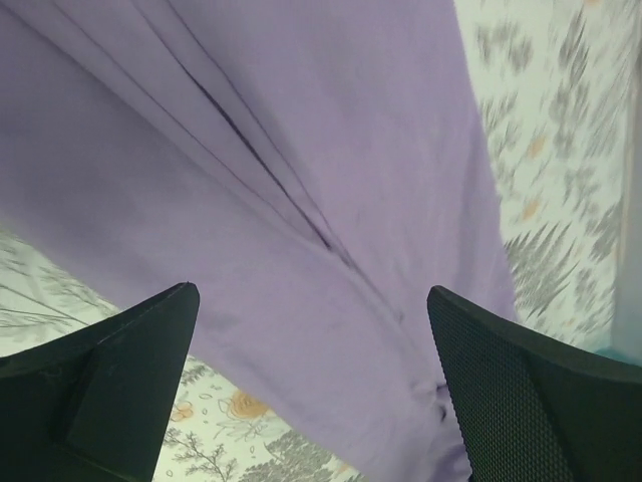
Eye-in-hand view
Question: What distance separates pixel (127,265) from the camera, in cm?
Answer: roughly 18.9 cm

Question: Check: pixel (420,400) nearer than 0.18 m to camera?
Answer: no

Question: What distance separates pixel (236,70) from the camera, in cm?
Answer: roughly 16.8 cm

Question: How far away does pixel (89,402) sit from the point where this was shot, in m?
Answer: roughly 0.080 m

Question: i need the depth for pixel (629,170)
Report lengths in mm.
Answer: roughly 359 mm

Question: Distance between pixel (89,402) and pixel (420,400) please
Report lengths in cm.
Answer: roughly 37.7 cm

